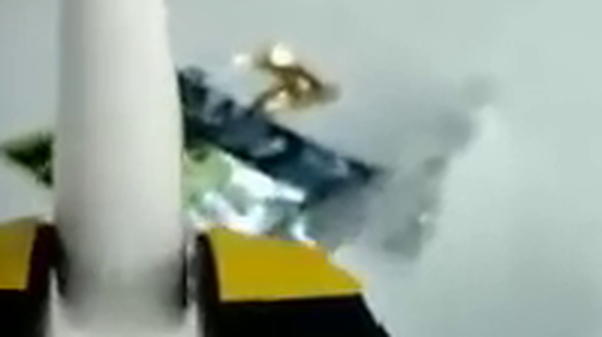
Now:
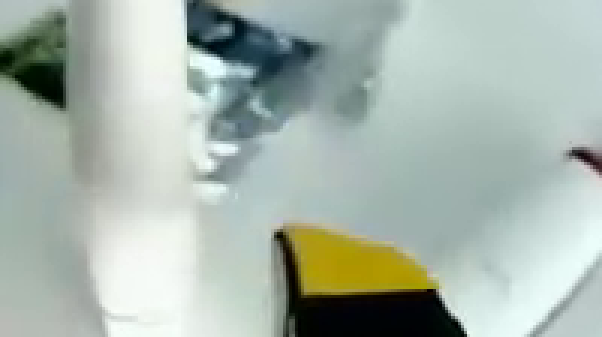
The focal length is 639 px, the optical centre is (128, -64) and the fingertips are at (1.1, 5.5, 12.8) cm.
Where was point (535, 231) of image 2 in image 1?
out of view
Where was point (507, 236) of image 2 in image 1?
out of view
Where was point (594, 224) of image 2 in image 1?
out of view
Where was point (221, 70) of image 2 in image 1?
[268, 190]
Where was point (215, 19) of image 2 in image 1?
[268, 132]
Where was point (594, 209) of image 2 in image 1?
out of view
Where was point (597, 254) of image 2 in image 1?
out of view
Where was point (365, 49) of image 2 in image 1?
[427, 176]
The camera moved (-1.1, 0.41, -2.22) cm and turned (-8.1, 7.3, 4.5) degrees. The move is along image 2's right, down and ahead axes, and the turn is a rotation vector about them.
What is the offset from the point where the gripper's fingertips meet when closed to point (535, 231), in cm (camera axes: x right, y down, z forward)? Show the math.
Same point in image 1: out of view, so can't triangulate
Depth by eye ≈ 15.8 cm
Right of the camera ≈ 13.0 cm
Down from the camera ≈ 9.5 cm
Offset = (right, down, depth) - fingertips = (13.0, 9.5, 15.8) - (1.1, 5.5, 12.8) = (11.9, 4.0, 3.0) cm
Is that point where the fingertips would close? no
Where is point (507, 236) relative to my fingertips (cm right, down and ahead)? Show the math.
Same point in image 1: out of view, so can't triangulate
Depth by eye ≈ 16.0 cm
Right of the camera ≈ 12.0 cm
Down from the camera ≈ 9.5 cm
Offset = (right, down, depth) - fingertips = (12.0, 9.5, 16.0) - (1.1, 5.5, 12.8) = (10.9, 4.0, 3.2) cm
Is that point where the fingertips would close? no
